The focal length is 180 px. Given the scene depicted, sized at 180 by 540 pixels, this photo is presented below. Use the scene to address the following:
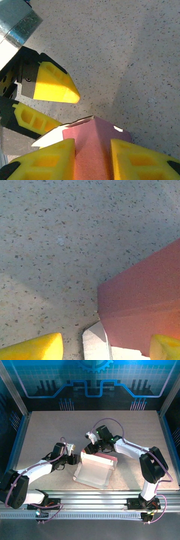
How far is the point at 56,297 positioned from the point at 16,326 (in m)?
0.037

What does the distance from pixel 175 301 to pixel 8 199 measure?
157mm

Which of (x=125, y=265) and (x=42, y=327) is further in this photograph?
(x=125, y=265)

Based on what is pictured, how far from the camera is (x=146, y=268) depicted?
0.098 meters

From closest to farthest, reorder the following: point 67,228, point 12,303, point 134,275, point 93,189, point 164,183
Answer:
1. point 134,275
2. point 12,303
3. point 67,228
4. point 93,189
5. point 164,183

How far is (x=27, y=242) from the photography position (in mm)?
158

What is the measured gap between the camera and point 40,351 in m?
0.070

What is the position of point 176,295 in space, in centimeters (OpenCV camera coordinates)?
(3.8, 1.1, 7.6)

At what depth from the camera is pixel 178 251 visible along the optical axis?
77 mm

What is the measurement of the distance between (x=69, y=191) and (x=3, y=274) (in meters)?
0.104

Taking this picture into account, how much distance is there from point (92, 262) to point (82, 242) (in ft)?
0.075

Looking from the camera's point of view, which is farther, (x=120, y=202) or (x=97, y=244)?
(x=120, y=202)

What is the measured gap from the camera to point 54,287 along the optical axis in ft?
0.512

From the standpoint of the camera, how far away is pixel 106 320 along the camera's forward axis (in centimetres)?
14.5

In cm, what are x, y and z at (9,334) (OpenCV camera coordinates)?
(-6.0, 4.8, 13.5)

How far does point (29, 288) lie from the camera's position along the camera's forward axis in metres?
0.149

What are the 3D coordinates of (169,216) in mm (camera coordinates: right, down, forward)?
(105, -71, 233)

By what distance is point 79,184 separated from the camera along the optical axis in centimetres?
19.4

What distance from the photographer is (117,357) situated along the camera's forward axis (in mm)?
159

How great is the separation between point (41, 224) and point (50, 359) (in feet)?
0.403

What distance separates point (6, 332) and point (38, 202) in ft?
0.380

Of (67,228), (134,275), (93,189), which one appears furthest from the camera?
(93,189)

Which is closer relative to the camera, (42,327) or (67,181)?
(42,327)
